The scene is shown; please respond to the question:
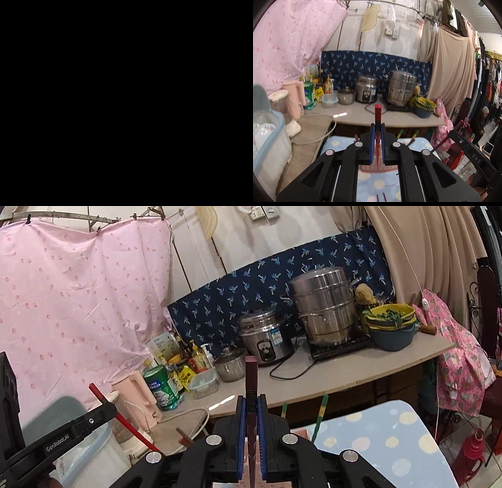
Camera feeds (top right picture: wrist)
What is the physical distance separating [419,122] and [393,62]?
0.743 metres

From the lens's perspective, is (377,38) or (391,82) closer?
(391,82)

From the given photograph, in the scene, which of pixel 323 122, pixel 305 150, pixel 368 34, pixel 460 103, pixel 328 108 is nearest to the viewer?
pixel 305 150

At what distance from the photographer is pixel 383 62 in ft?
3.467

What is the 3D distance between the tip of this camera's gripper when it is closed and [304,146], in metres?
0.437

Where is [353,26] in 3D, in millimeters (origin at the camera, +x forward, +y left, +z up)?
(926, 316, 943)

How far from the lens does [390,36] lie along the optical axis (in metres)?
1.037

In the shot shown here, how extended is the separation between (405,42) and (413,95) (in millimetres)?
737

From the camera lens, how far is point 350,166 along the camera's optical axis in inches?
1.98

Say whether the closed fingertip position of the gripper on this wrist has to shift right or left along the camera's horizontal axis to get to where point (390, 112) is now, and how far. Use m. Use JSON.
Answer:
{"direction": "right", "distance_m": 0.117}

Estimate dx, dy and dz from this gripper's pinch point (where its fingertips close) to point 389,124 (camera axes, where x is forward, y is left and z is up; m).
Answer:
(0.559, -0.084, -0.141)

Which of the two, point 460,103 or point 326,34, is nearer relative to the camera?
point 326,34

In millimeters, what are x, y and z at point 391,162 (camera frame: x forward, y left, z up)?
(63, -10, -48)

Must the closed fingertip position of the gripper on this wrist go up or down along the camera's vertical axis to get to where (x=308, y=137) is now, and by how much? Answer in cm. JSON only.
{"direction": "down", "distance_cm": 15.9}

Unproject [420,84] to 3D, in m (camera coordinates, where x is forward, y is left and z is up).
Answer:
(1.134, -0.544, 0.208)

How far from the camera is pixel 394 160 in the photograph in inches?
2.48

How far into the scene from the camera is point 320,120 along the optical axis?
531 mm

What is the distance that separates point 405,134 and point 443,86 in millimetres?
846

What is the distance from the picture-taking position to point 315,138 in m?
0.385

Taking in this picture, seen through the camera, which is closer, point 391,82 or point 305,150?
point 305,150

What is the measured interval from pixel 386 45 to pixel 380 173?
1.295 metres

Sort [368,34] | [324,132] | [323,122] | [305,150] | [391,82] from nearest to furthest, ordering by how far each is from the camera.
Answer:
[305,150] < [324,132] < [323,122] < [391,82] < [368,34]

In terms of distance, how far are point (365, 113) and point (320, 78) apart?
25.35 inches

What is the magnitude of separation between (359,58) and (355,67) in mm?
113

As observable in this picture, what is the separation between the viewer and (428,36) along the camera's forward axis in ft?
3.077

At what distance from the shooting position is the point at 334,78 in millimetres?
1103

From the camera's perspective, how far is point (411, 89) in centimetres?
85.0
